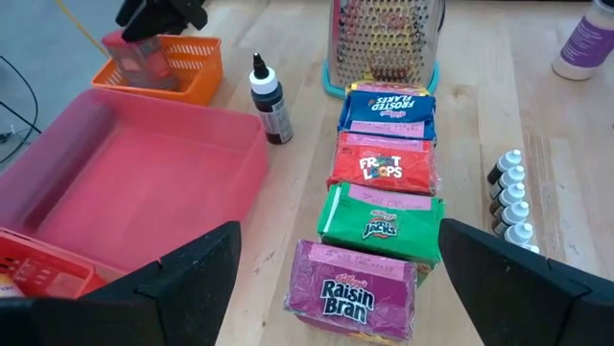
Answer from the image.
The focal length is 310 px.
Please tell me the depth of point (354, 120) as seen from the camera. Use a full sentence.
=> As far as I can tell, point (354, 120) is 243 millimetres from the camera.
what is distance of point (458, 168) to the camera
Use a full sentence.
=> The range from the camera to point (458, 168) is 342 millimetres.
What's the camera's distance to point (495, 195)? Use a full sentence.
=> Point (495, 195) lies at roughly 312 millimetres from the camera.
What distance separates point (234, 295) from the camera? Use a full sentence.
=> The z-distance from the camera to point (234, 295) is 296 millimetres.
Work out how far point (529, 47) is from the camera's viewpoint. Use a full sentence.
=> Point (529, 47) is at a depth of 431 millimetres.
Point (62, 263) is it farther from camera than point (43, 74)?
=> no
